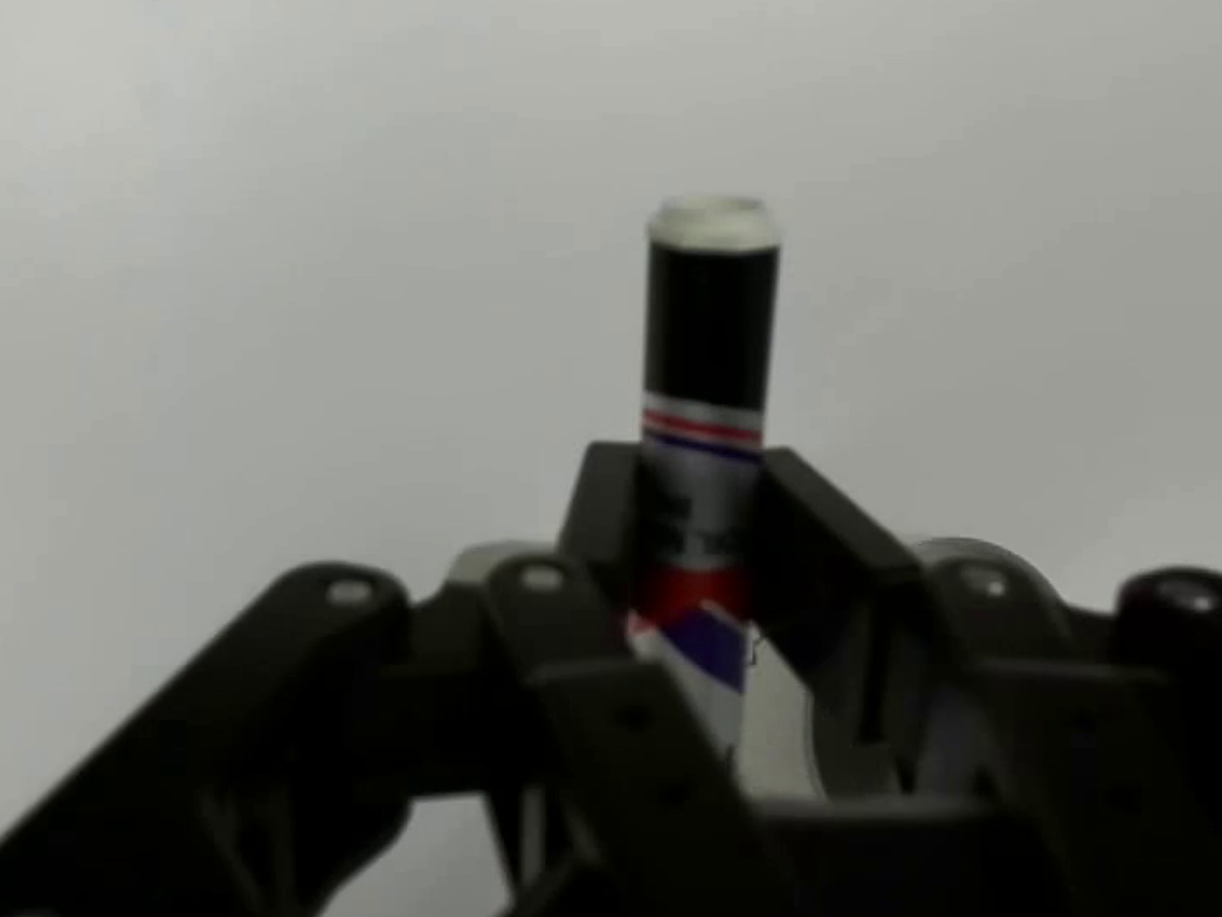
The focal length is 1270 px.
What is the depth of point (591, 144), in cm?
42.5
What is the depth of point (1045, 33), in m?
0.48
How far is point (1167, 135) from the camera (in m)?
0.50
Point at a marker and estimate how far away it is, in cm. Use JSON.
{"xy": [711, 233], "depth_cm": 15.1}
